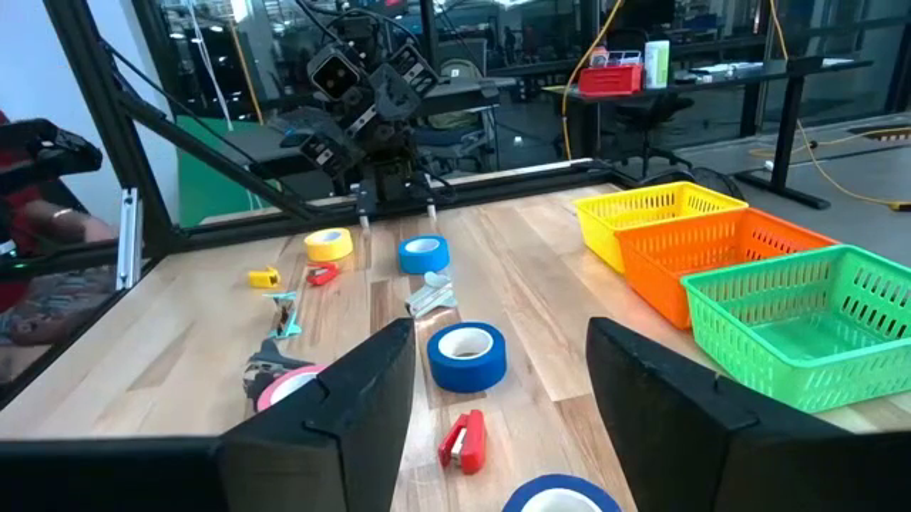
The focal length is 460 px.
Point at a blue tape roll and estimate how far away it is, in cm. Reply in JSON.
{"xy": [466, 347], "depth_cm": 37.2}
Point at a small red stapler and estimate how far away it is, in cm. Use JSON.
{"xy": [463, 447], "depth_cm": 28.2}
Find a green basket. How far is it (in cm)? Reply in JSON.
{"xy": [802, 315], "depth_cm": 37.7}
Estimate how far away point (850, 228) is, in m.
2.13
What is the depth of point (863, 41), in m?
3.31
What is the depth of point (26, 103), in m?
1.43
